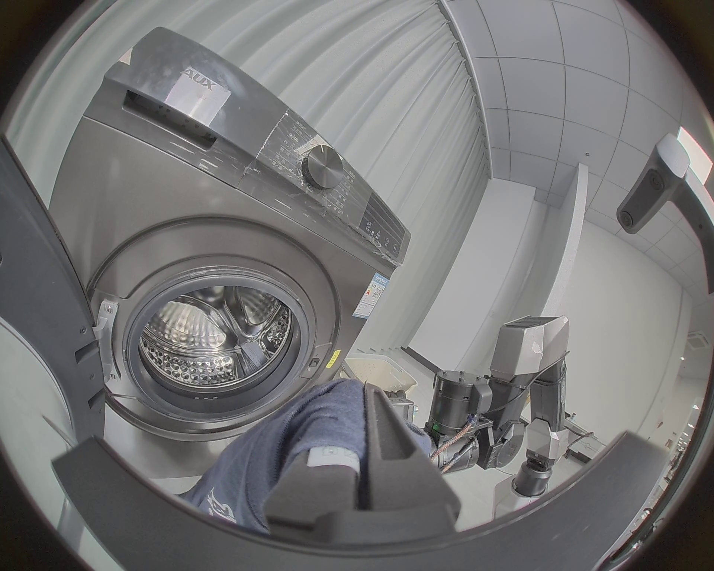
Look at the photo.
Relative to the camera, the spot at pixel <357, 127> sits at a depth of 79.4 cm.
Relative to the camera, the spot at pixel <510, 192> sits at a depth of 217.5 cm.
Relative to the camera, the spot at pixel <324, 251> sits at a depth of 30.6 cm.
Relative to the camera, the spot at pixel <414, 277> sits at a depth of 178.8 cm.
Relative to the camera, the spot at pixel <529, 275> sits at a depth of 205.1 cm.
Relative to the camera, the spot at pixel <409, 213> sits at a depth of 134.0 cm.
